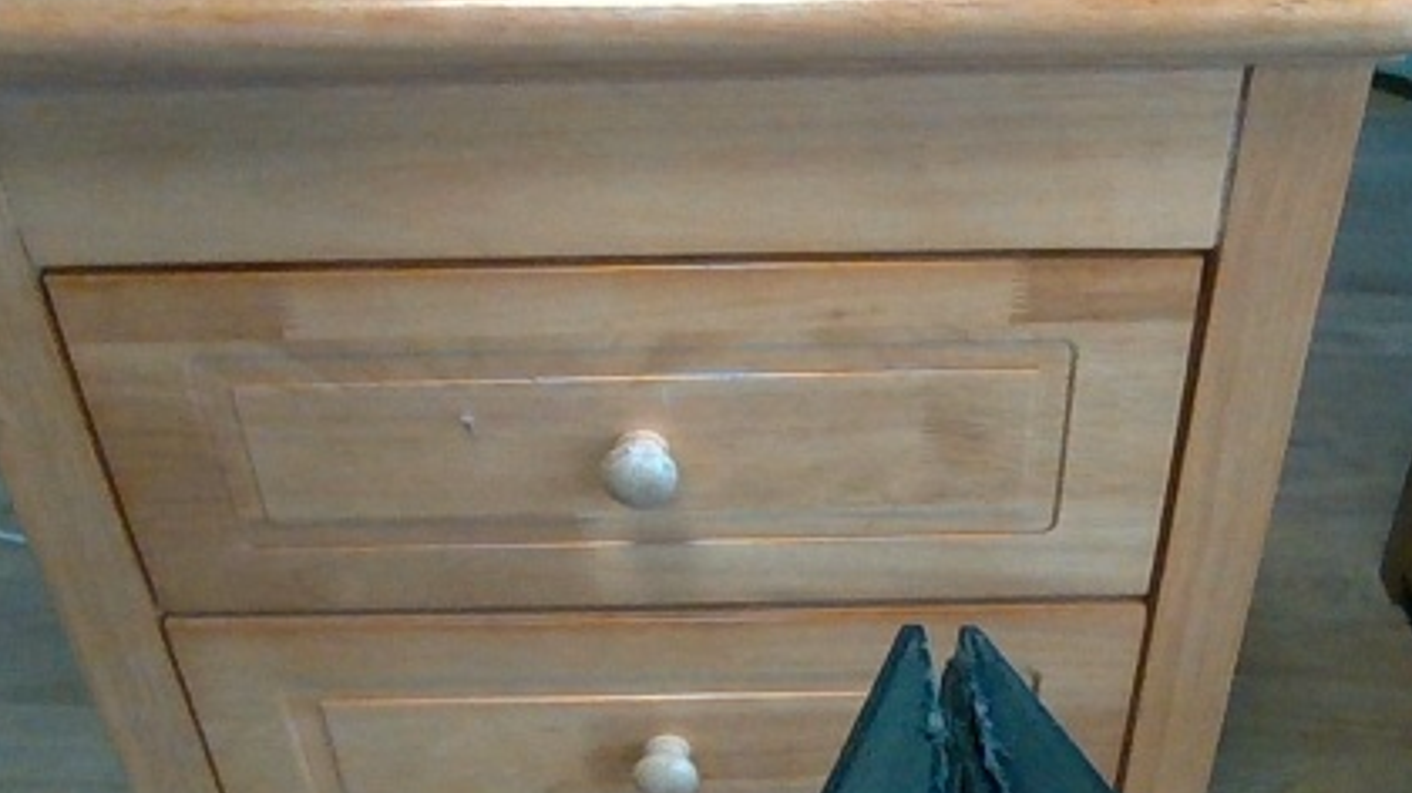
Find the distance between the drawer at column 899, row 428 and the camera.
1: 45.5 cm
2: 98.9 cm
3: 9.6 cm
4: 20.9 cm
=> 1: 45.5 cm
Let me know the length of the drawer at column 899, row 428.
1: 36.5 cm
2: 64.6 cm
=> 1: 36.5 cm
